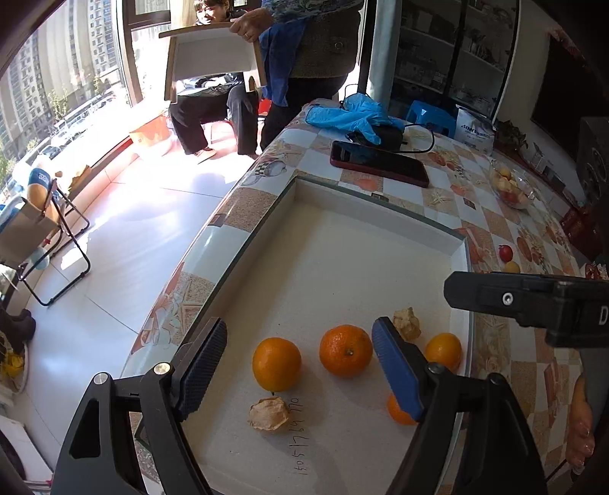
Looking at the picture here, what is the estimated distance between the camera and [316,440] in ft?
0.43

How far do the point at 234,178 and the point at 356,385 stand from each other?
4.038 ft

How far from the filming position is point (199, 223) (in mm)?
1004

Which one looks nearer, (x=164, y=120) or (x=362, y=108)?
(x=362, y=108)

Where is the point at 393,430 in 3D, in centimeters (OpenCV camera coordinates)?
(7.2, 13.0, 13.4)

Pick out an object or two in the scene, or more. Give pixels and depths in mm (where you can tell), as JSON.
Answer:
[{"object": "white tray", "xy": [343, 244], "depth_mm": 236}, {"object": "husked fruit", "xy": [268, 413], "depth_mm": 124}, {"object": "person", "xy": [316, 46]}]

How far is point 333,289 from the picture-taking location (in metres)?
0.21

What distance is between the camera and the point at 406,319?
0.540 feet

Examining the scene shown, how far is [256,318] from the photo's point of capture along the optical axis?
18.6cm

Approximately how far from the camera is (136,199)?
3.594ft

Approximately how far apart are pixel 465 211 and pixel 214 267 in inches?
13.95

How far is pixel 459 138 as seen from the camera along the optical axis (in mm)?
1212

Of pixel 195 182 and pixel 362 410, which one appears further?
pixel 195 182

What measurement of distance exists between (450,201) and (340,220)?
195 millimetres

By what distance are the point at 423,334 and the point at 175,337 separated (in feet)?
0.71

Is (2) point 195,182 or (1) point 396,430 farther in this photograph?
(2) point 195,182

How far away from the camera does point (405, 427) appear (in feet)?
0.44

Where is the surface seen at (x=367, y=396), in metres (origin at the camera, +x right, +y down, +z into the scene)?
(0.053, 0.104, 0.152)
